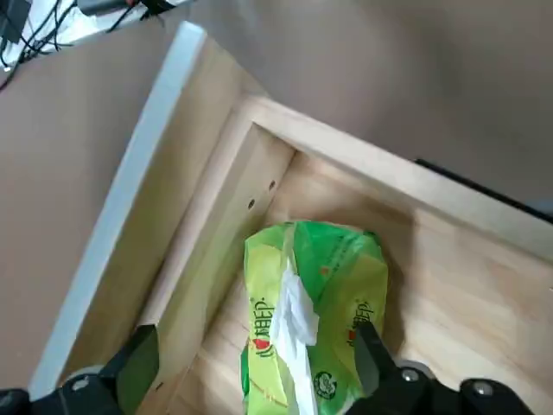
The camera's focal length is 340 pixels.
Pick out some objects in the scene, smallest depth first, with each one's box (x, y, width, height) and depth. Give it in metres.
1. green tissue pack: [241, 221, 147, 194]; 0.203 m
2. wooden drawer: [65, 34, 488, 380]; 0.222 m

